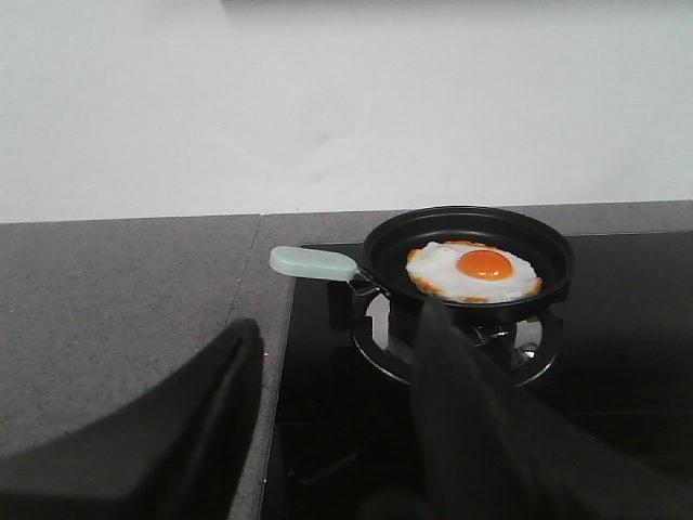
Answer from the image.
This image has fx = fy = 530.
### Which is further off, the spot at (570, 442) or the spot at (94, 398)?
The spot at (94, 398).

### The spot at (460, 259) and the spot at (95, 244): which one is nearer to the camera?
The spot at (460, 259).

### Find the distance between the spot at (94, 398) and the spot at (570, 477). (in mm)
About 433 millimetres.

